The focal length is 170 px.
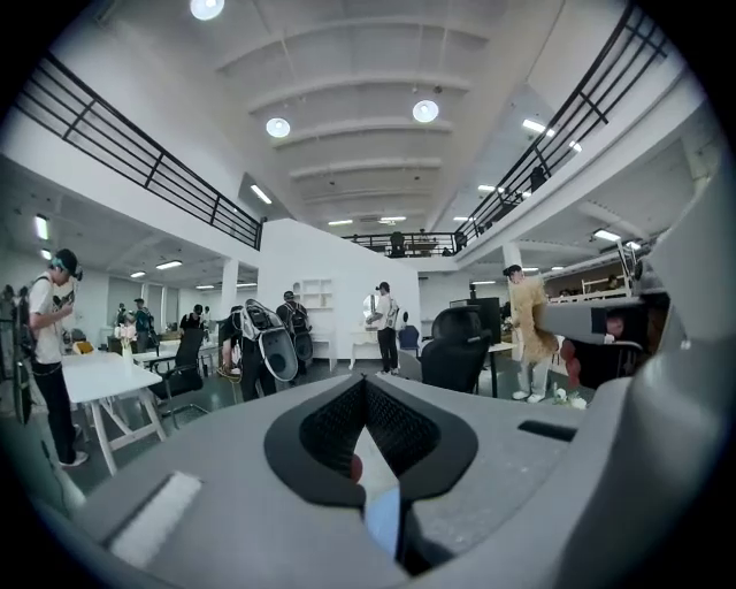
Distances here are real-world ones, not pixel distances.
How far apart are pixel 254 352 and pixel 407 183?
635.4 cm

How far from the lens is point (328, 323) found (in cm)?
356.6

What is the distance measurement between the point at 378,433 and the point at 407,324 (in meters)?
3.714

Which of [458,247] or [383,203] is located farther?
[383,203]

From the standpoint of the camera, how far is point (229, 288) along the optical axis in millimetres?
2976

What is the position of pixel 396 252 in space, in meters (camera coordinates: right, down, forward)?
(0.941, -1.169, 5.326)

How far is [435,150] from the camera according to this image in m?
4.185

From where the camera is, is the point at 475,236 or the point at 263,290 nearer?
the point at 263,290

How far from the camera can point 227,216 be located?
2.920 metres

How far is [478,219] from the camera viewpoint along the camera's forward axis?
4029mm

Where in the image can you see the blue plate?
(383, 521)

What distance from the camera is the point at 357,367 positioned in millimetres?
3229

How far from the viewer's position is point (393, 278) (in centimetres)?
375.7

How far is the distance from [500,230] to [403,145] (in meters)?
3.620

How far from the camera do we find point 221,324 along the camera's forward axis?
8.159 ft

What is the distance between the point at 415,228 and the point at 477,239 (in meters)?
3.003

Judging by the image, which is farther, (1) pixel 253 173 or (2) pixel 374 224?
(2) pixel 374 224

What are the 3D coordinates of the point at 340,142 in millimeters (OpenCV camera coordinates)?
(-705, -4128, 3944)
